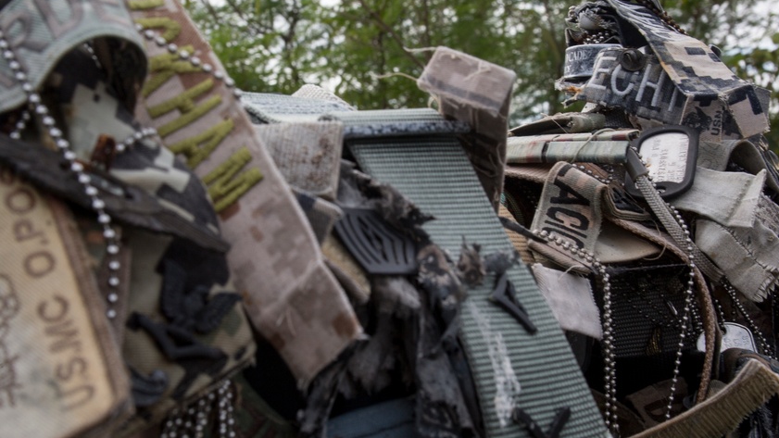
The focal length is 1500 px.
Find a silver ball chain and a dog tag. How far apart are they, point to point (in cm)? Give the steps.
Silver ball chain: pixel (684, 308), depth ~ 80.2 cm
Dog tag: pixel (667, 159), depth ~ 84.7 cm
Gap across the image ~ 8.2 cm
Depth gap = 84.7 - 80.2 = 4.5 cm
Total distance = sqrt(gap across the image**2 + depth gap**2) = sqrt(8.2**2 + 4.5**2) = 9.4 cm
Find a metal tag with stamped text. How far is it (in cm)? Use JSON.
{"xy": [731, 338], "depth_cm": 82.6}
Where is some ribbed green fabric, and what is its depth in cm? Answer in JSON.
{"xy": [496, 327], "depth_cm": 63.2}
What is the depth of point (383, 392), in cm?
62.4
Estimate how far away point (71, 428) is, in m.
0.511
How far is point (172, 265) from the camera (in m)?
0.560
